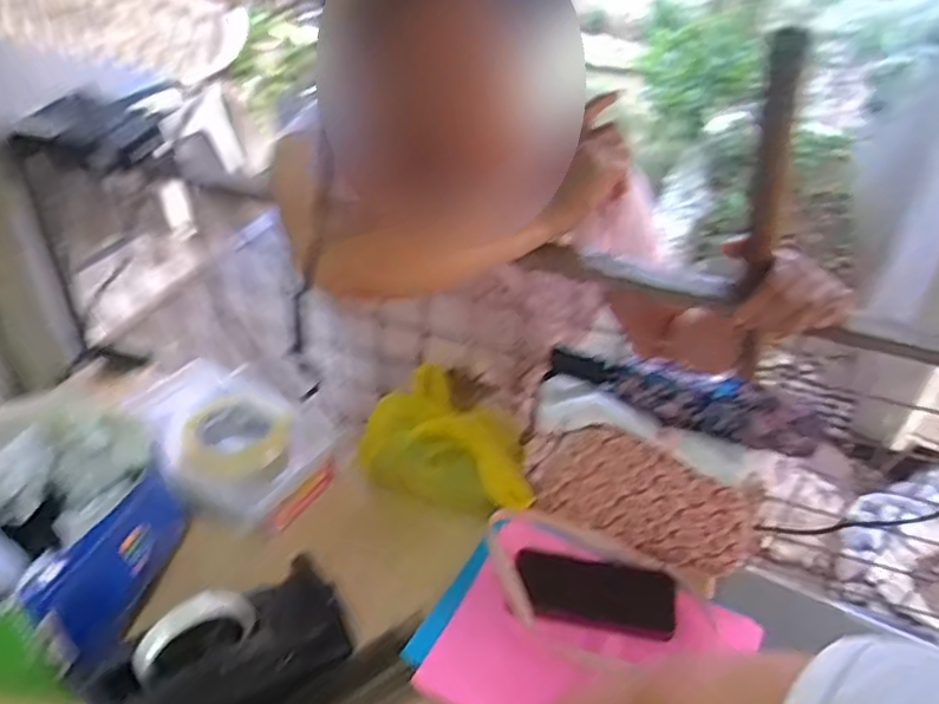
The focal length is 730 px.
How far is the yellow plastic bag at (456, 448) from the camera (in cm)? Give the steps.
Opposite edges: (358, 444), (523, 444)
True span ≈ 18.6 cm
Apparent span = 523 - 358 = 165 px
Distance = focal length * true span / apparent span = 730 * 18.6 / 165 = 82.3 cm
